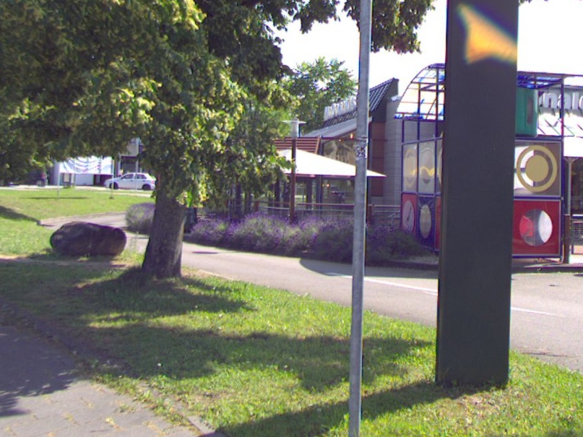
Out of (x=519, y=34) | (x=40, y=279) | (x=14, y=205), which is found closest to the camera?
(x=519, y=34)

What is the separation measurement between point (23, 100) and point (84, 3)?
2.46 ft

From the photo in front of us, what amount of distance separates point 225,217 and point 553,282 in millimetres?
9781

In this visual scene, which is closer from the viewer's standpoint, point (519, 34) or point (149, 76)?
point (149, 76)

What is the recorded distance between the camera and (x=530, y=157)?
14.8m

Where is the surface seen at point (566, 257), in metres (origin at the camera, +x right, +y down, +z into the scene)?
(5.79, 0.79, 14.97)

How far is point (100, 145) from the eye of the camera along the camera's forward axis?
4.40 metres

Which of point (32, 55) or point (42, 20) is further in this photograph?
point (32, 55)

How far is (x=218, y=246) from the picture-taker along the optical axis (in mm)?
18549

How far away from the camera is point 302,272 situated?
12786mm

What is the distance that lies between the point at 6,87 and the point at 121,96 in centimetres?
96

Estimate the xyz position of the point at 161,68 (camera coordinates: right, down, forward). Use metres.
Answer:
(-0.96, -1.07, 5.28)

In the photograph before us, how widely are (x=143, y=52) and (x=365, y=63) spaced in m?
1.67

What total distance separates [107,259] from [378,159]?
330 inches

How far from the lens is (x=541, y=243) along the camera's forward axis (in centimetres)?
1590

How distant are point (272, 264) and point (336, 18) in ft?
19.3

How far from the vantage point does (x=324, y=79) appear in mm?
45884

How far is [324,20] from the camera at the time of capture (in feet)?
30.5

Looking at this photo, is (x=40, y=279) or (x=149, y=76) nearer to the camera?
(x=149, y=76)

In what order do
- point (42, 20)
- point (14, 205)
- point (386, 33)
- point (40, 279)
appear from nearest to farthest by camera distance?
point (42, 20), point (40, 279), point (386, 33), point (14, 205)

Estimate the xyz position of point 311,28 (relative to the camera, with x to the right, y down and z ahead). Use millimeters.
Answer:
(273, -2449, 9436)

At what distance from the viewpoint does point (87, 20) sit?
4.47m

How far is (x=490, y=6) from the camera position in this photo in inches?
187
